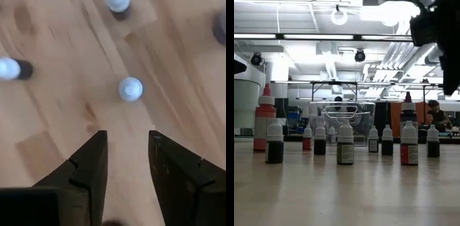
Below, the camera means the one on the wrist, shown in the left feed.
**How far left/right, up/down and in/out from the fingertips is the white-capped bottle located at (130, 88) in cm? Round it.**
Right 1 cm; up 1 cm; forward 6 cm.

